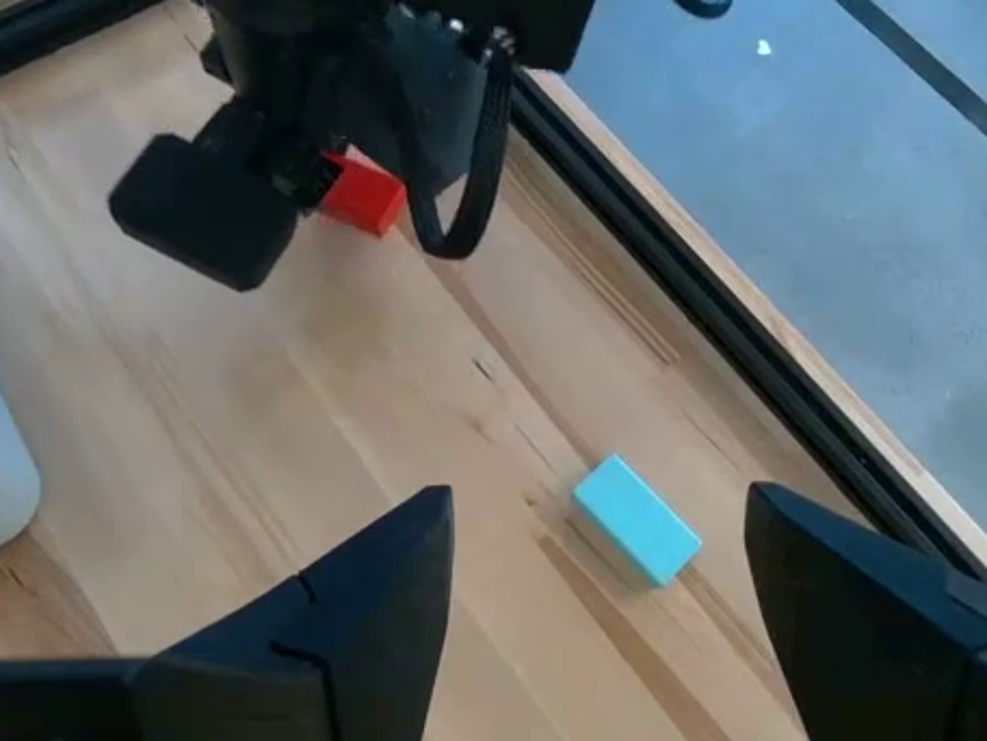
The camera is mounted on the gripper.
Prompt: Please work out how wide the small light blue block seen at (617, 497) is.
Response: ~1.2 inches

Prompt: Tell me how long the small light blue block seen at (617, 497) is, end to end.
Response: ~2.4 inches

